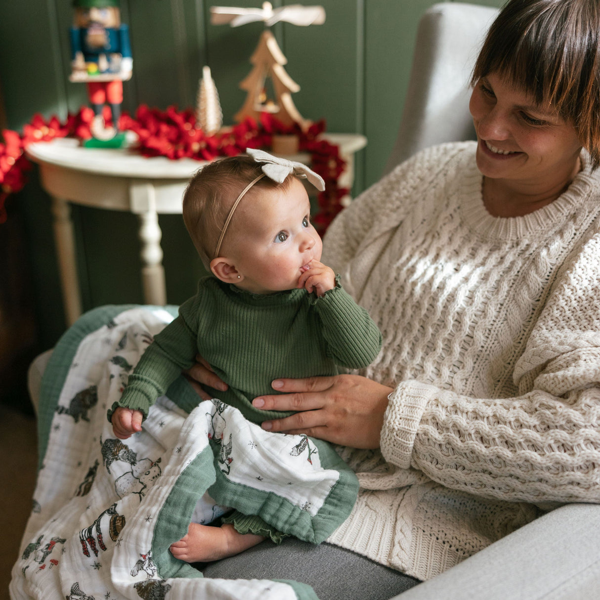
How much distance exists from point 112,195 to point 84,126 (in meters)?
0.35

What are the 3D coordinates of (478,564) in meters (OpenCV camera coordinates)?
(0.19, 0.28, 0.63)

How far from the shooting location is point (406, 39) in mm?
1792

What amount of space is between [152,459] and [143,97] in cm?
157

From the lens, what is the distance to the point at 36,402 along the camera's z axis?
4.36 ft

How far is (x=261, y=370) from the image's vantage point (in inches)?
38.1

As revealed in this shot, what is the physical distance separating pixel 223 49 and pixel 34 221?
1053mm

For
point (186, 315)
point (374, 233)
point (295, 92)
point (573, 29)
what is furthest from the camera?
point (295, 92)

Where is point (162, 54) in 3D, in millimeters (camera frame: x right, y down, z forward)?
(-473, -843, 2049)

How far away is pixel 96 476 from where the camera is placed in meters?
1.01

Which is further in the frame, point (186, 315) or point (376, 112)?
point (376, 112)

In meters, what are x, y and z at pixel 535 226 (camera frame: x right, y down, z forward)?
(0.40, -0.13, 1.01)

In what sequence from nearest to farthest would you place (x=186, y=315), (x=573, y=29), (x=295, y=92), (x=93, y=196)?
(x=573, y=29) < (x=186, y=315) < (x=93, y=196) < (x=295, y=92)

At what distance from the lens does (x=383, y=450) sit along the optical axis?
93cm

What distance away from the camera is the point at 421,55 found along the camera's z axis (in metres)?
1.41

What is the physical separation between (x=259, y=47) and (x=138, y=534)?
1.42 meters

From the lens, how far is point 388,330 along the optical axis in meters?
1.10

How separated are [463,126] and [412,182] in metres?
0.31

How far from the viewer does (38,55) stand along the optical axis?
2.17 meters

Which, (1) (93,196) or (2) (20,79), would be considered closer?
(1) (93,196)

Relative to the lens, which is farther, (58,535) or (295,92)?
(295,92)

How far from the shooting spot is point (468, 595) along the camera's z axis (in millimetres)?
578

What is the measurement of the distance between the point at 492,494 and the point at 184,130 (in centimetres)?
125
